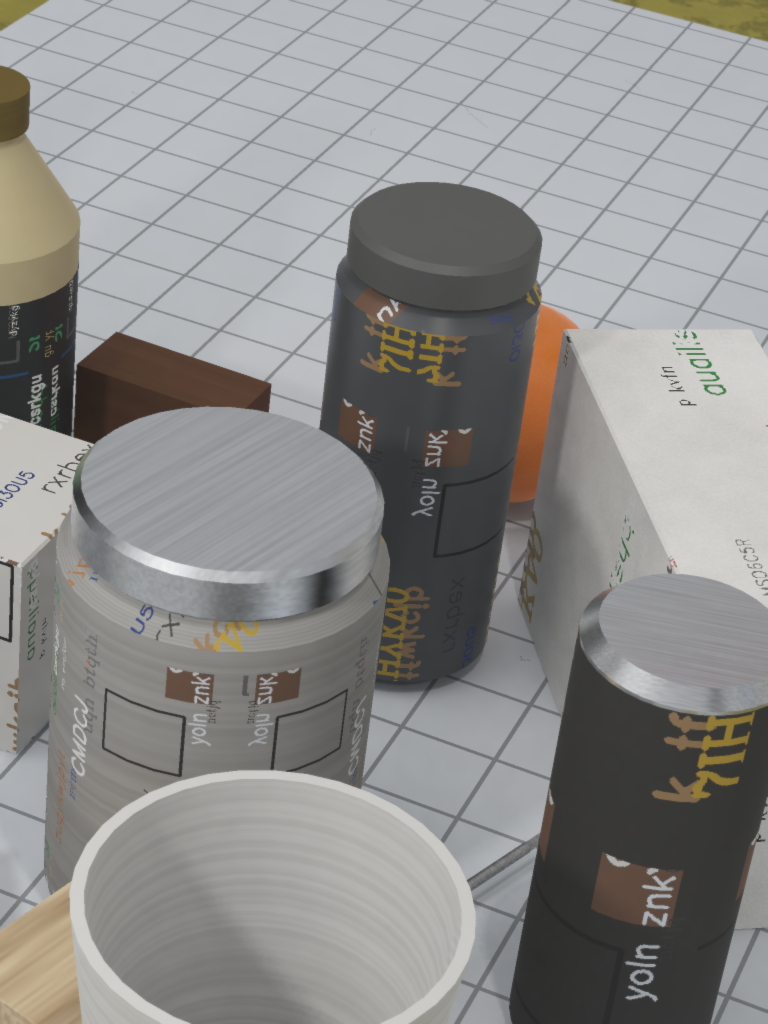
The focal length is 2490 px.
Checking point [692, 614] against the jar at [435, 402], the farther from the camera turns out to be the jar at [435, 402].
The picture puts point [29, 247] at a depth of 76.8 cm.
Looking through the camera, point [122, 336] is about 86.4 cm away.
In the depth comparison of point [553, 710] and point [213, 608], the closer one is point [213, 608].
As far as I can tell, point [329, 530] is 61.2 cm from the camera.
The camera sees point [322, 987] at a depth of 58.7 cm.
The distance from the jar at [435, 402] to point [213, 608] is 14.3 cm.
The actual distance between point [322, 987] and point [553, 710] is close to 20.9 cm.
